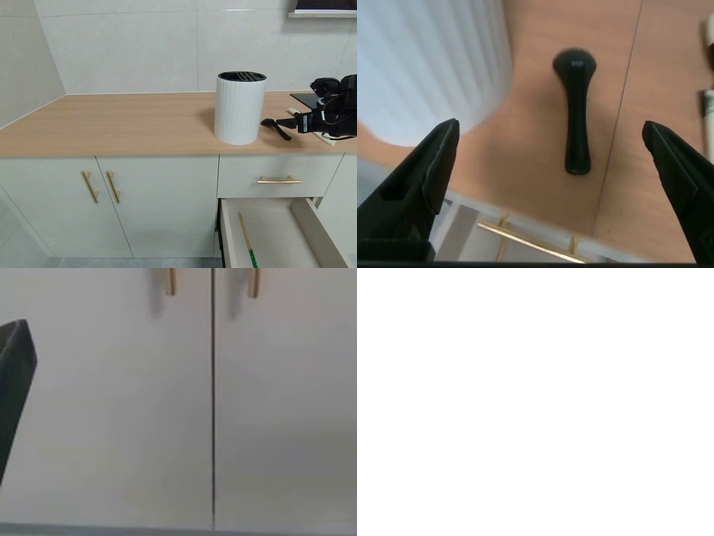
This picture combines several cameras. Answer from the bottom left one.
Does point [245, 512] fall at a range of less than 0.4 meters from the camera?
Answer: no
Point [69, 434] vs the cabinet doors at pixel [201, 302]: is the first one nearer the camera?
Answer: no
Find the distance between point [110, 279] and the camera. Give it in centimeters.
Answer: Around 56.8 centimeters.
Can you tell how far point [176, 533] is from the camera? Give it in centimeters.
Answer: Close to 97.7 centimeters.
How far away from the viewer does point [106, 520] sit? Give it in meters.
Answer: About 0.875 meters.
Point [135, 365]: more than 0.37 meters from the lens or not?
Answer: yes
